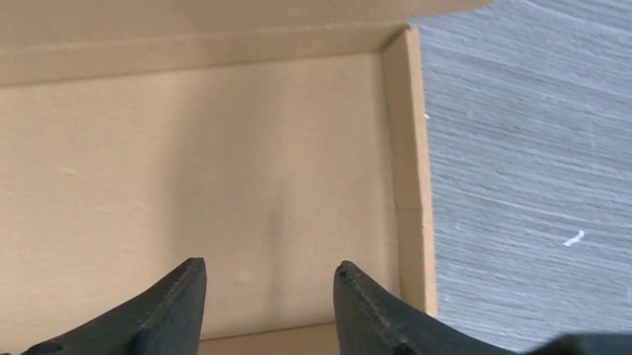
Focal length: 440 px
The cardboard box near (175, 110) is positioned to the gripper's left.
